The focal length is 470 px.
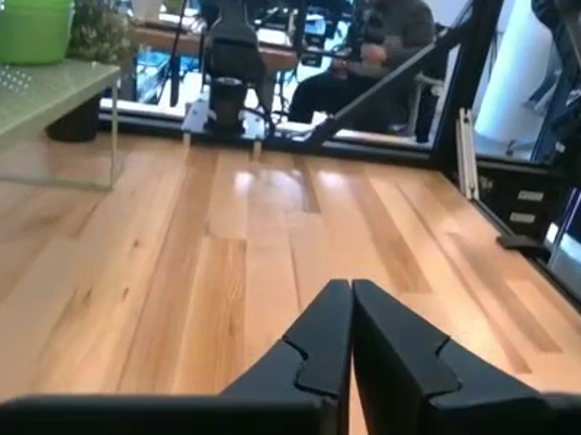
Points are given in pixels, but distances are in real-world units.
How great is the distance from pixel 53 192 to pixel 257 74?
1.076ft

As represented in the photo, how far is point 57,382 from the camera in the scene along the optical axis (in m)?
0.285

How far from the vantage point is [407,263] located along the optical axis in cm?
47.7

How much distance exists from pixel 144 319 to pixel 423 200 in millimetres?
426

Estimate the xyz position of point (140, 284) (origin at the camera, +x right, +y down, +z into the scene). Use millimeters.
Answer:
(-120, 54, 383)

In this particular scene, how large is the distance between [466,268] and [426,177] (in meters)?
0.280

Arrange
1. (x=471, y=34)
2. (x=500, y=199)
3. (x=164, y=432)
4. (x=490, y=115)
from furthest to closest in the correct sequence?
(x=490, y=115)
(x=500, y=199)
(x=471, y=34)
(x=164, y=432)

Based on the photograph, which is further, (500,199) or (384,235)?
(500,199)

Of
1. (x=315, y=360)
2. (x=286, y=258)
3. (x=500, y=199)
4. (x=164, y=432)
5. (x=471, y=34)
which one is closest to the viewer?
(x=164, y=432)

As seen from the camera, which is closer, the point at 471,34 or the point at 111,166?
the point at 111,166

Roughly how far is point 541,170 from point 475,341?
54.1cm

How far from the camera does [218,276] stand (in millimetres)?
411

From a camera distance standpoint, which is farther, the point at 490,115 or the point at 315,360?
the point at 490,115

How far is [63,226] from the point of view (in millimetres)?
448

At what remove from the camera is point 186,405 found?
36mm

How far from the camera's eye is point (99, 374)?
295 mm

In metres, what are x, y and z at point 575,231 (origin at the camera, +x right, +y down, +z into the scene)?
(1.652, 0.080, 2.639)

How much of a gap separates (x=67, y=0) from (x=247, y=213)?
0.867 feet

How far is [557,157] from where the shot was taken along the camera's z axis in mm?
803

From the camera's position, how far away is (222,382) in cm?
30.3

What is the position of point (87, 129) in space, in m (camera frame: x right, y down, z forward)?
(-0.279, -0.121, 0.659)

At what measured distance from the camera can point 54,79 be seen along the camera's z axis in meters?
0.398

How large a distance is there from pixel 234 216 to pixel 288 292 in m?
0.145
